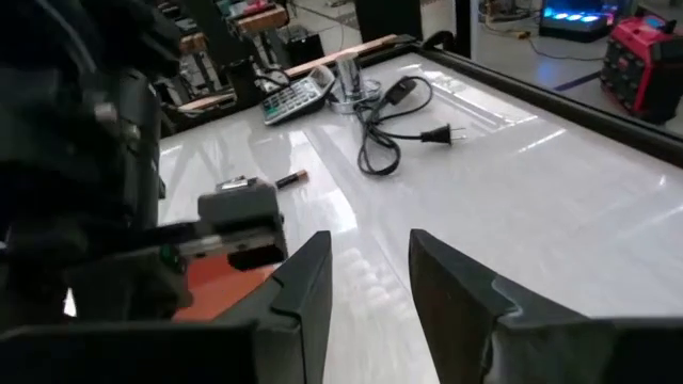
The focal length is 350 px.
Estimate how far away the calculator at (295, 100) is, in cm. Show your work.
Actual size: about 14.0 cm
Opposite edges: (264, 120), (334, 77)
Apparent size = sqrt((334 - 264)^2 + (120 - 77)^2) = 82 px
Depth = focal length * actual size / apparent size = 350 * 14.0 / 82 = 59.8 cm
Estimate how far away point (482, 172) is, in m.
0.370
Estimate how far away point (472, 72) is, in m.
0.567
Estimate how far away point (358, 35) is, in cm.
358.1
